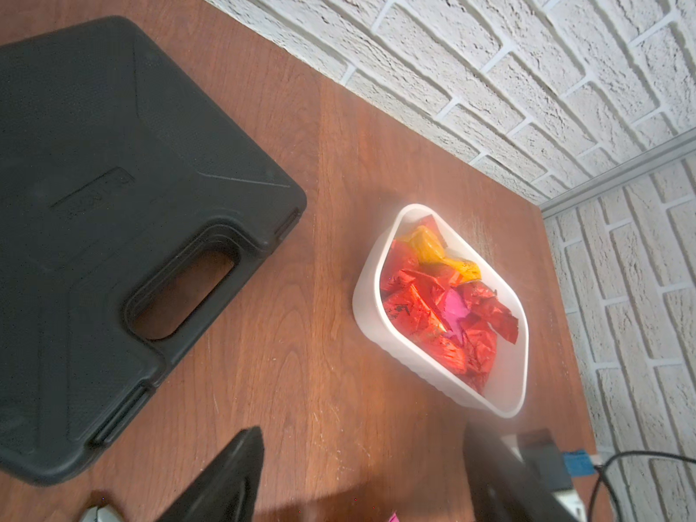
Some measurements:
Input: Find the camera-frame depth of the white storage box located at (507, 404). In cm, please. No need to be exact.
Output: 35
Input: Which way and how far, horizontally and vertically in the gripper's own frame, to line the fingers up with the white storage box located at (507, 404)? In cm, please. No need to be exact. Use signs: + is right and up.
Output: [17, -20]
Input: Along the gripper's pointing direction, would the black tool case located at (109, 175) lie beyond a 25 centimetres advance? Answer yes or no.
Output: no
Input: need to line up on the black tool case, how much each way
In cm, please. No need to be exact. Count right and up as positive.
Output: [-16, 5]
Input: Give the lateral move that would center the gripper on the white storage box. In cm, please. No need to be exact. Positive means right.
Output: 17
